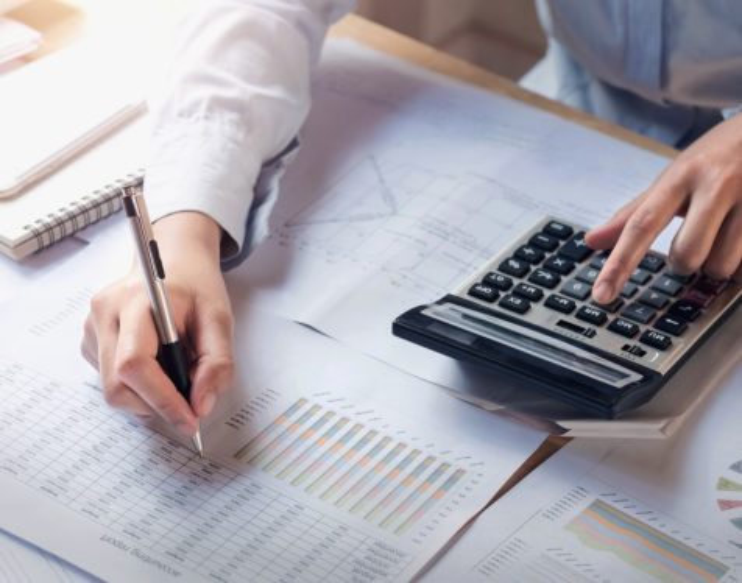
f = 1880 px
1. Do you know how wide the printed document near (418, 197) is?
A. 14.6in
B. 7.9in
B. 7.9in
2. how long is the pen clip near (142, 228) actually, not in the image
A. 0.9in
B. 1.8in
B. 1.8in
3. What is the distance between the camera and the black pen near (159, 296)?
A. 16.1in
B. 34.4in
B. 34.4in
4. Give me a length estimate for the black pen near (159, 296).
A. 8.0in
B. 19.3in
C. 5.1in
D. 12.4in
C. 5.1in
